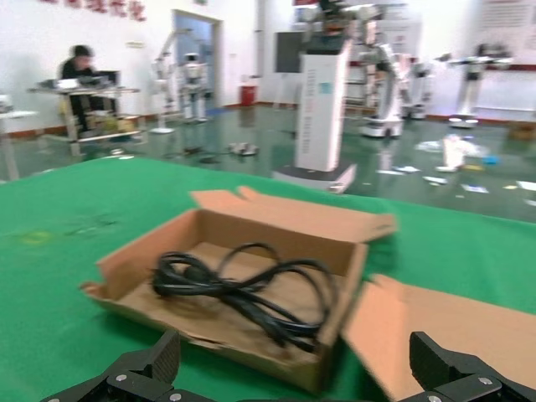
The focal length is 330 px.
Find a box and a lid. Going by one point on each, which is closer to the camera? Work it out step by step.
Box: pixel (330, 234), depth ≈ 45.2 cm
Lid: pixel (315, 219), depth ≈ 55.6 cm
Comparison: 45.2 < 55.6
Closer to the camera: box
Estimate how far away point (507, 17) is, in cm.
545.1
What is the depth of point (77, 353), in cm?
30.2
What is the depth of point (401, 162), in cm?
399.3
